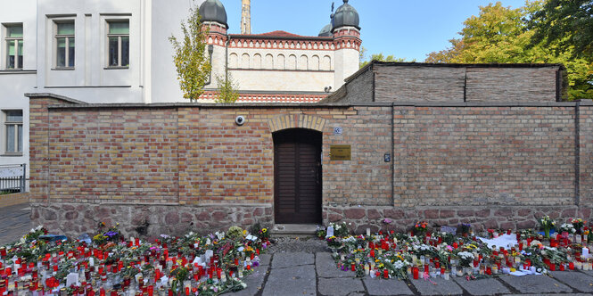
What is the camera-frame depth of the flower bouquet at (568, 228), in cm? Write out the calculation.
Edge pixels: (558, 228), (576, 230)
Actual size across the view ≈ 37.3 cm
Apparent size = √((576 − 558)² + (230 − 228)²) = 18 px
Focal length ≈ 270 px
Distance from the camera = focal length × actual size / apparent size = 270 × 37.3 / 18 = 559.5 cm
